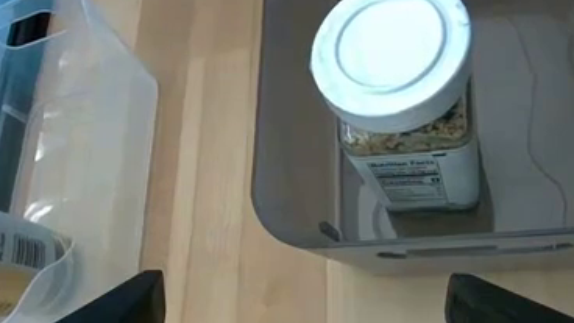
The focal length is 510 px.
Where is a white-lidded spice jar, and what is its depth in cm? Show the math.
Location: (390, 61)
Edge pixels: (325, 99), (470, 89)
Size in the image = √((470 − 325)² + (99 − 89)²) = 145 px
Physical size ≈ 4.1 cm
Distance = focal length × physical size ÷ size in the image = 510 × 4.1 ÷ 145 = 14.4 cm
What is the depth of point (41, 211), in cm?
35.0
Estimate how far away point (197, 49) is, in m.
0.331
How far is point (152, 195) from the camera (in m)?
0.310
